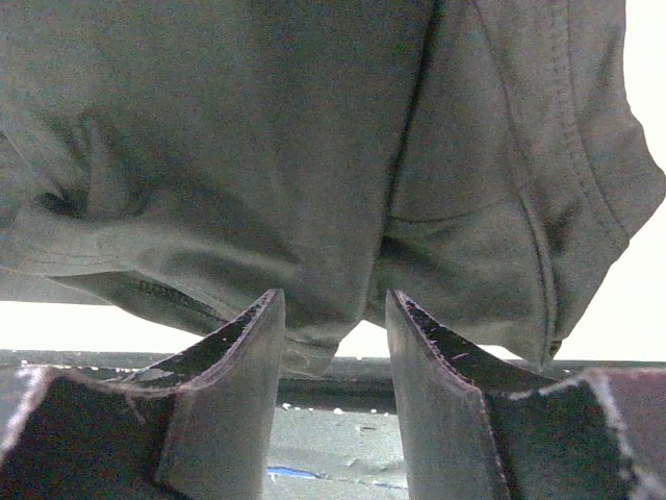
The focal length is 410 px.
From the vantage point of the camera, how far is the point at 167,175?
16.6cm

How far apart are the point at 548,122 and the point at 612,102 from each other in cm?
1.8

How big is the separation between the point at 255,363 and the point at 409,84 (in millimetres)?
95

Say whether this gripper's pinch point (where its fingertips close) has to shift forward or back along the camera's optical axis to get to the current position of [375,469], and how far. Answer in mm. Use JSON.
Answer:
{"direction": "forward", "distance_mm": 89}

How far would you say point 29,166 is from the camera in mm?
175

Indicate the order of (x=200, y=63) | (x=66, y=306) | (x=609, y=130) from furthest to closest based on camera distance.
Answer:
(x=66, y=306), (x=200, y=63), (x=609, y=130)

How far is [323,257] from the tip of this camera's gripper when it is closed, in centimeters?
1.7

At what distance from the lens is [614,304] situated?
0.159 m

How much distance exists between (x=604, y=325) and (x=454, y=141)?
10.5 cm

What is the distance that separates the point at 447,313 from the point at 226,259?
90mm

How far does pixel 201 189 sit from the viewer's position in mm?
163

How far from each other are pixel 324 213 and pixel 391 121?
4.1 cm

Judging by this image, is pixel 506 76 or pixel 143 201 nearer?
pixel 506 76

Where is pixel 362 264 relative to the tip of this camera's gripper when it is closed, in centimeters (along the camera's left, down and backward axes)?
(-1.4, -0.9, -0.8)

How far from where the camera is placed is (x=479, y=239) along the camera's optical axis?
141 millimetres

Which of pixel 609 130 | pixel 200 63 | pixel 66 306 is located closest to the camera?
pixel 609 130

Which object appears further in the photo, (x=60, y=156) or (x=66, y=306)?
(x=66, y=306)

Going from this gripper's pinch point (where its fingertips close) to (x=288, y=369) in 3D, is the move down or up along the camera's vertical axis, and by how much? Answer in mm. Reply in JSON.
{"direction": "down", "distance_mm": 46}

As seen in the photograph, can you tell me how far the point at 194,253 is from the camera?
163 mm

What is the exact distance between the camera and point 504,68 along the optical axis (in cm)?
12.8

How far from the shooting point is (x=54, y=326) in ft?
0.883

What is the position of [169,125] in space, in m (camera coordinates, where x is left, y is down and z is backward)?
(0.063, -0.046, -0.159)

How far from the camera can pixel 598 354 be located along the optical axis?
17.2cm

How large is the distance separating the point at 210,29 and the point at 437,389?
13.4 cm

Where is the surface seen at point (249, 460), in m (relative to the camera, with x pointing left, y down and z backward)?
(0.018, 0.048, -0.089)

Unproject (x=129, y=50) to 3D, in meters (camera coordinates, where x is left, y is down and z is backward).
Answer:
(0.073, -0.070, -0.149)

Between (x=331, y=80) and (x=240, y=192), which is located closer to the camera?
(x=331, y=80)
